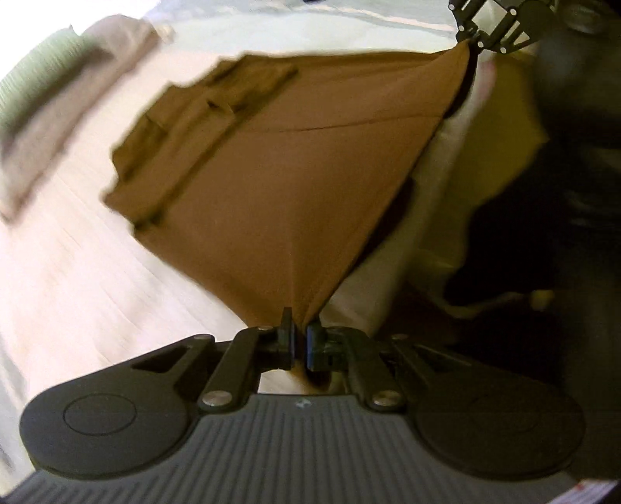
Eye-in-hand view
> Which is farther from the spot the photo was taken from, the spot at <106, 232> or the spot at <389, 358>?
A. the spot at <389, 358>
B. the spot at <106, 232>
B.
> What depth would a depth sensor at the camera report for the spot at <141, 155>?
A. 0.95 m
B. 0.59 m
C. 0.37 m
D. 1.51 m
C.
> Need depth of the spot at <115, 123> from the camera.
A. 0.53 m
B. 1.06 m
A.
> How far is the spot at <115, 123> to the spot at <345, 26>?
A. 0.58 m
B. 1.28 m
A.
